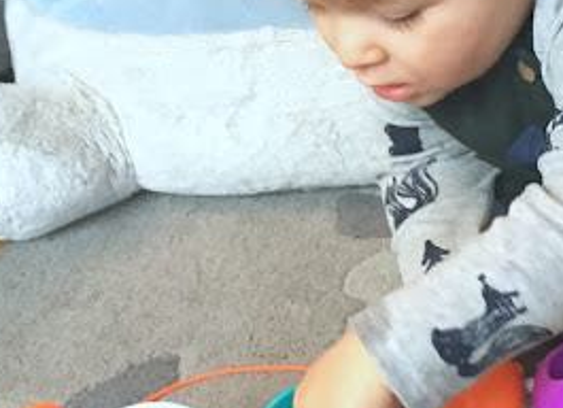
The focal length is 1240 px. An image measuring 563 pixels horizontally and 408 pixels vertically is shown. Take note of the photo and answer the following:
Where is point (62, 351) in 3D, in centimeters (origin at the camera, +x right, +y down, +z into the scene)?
(-15, 10, 87)

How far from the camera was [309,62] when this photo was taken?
1010 millimetres

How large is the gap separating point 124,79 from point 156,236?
5.7 inches

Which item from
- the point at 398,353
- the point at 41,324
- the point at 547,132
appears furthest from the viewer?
the point at 41,324

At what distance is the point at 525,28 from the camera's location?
710 mm

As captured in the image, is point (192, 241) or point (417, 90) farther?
point (192, 241)

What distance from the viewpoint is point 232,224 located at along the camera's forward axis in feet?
3.33

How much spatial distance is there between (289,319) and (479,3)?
293mm

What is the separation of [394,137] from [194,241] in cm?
20

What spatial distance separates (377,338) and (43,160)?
0.49m

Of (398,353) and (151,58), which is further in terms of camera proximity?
(151,58)

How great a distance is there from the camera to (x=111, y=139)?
1.07 metres

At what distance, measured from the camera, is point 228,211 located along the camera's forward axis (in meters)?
1.04

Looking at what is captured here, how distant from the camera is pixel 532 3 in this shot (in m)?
0.69

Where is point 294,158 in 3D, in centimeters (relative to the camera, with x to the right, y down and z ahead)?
(1, -4, 102)

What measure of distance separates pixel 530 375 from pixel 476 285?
0.54 feet

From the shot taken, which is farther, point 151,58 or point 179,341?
point 151,58

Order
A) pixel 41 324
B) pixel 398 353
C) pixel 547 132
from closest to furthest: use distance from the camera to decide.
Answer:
pixel 398 353, pixel 547 132, pixel 41 324

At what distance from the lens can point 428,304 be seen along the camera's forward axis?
60 centimetres

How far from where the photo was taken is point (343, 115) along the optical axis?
1.01 meters

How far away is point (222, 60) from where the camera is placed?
1.03 meters

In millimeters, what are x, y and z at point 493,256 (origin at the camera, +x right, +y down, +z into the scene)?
(104, 26, 603)

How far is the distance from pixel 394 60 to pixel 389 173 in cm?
26
